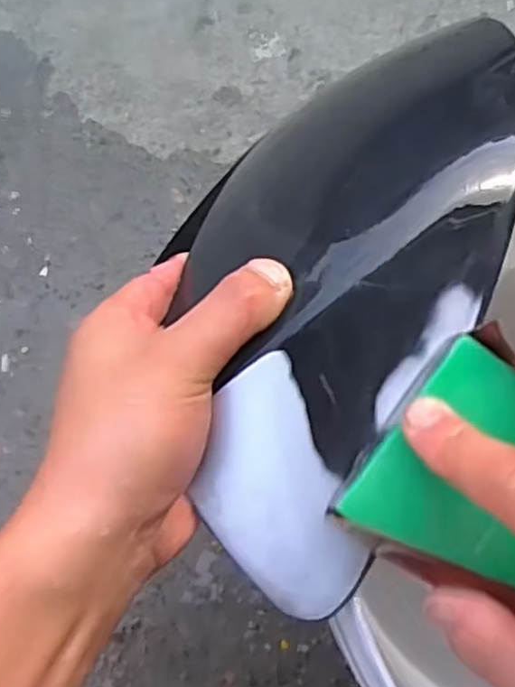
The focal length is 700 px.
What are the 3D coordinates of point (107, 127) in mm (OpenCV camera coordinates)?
(-141, -203, 655)

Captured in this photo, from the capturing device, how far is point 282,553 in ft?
0.827

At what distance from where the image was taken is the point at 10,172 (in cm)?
64.0

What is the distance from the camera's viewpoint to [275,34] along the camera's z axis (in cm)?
66.5

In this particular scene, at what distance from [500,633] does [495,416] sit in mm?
65

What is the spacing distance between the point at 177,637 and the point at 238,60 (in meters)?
0.520

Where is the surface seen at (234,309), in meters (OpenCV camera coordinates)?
(-0.008, -0.012, 0.243)

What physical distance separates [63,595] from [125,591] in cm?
2.5

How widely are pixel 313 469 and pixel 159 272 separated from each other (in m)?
0.116

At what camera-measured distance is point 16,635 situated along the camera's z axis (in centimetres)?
21.7

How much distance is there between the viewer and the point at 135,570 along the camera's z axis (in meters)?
0.242

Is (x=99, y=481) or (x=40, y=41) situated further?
(x=40, y=41)

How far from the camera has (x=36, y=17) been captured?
2.182 ft

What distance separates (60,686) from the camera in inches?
9.02

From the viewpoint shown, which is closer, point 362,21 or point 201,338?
point 201,338

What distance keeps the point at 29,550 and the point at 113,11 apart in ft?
1.954

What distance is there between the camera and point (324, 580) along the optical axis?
24.7cm

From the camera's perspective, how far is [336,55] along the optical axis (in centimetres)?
66.4

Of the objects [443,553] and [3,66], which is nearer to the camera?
[443,553]

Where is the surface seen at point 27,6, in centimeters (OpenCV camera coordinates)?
(-22.1, -32.3, 66.6)

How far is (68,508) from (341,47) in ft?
1.860
